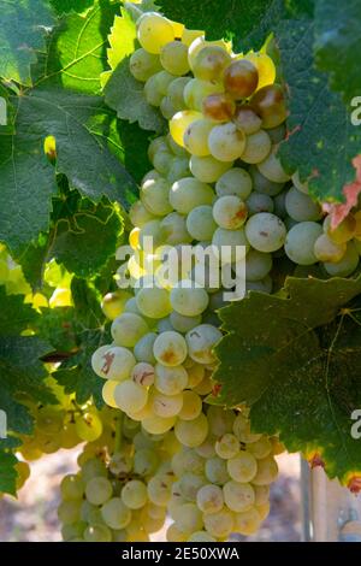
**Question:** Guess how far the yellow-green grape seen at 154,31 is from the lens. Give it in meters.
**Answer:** About 0.510 meters.

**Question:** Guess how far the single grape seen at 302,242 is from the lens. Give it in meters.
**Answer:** About 0.465 meters.

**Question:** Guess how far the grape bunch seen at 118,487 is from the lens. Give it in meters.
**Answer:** About 0.624 meters.

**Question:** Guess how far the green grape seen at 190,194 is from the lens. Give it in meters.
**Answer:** About 0.492 meters.

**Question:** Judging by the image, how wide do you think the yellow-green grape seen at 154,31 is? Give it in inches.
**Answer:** About 0.6 inches.

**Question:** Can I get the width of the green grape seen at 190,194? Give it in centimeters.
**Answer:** About 1.6 centimeters.

